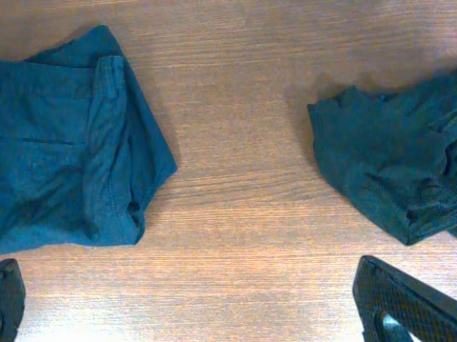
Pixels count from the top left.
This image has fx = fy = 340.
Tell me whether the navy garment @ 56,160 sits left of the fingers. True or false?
True
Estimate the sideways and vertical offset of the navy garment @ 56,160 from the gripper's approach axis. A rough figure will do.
Left: 6 inches, then down: 5 inches
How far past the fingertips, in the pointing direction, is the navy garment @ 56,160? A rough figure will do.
12 inches
